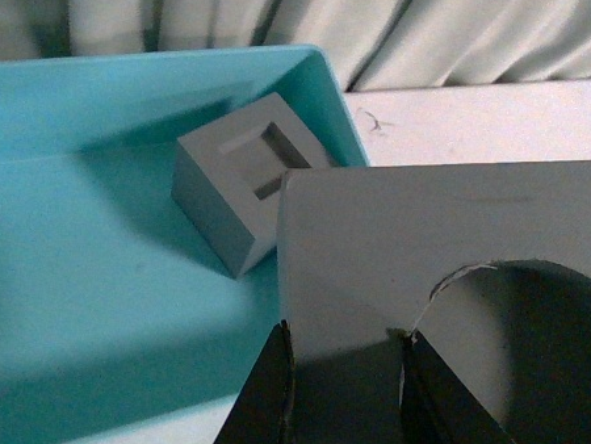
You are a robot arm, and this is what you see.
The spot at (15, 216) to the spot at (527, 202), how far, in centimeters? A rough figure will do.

They're about 36 cm apart.

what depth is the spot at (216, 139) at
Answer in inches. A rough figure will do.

Close to 14 in.

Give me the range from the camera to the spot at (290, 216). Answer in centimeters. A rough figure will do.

10 cm or so.

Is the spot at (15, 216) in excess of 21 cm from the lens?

Yes

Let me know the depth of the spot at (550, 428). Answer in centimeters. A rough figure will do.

About 11 cm.

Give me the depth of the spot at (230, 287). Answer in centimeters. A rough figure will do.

39 cm.

